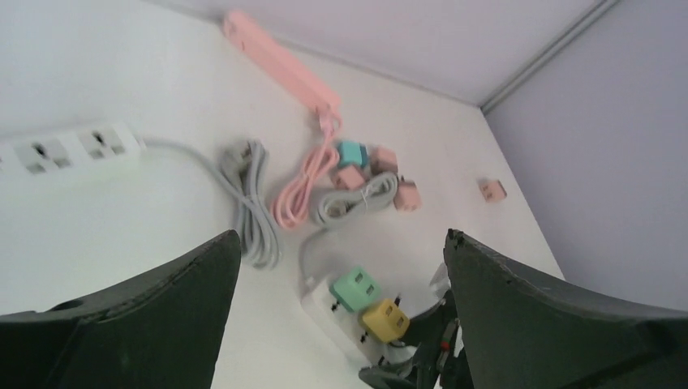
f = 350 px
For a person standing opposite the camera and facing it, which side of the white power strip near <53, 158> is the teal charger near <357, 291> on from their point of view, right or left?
left
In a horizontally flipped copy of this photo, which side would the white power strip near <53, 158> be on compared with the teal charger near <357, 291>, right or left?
right
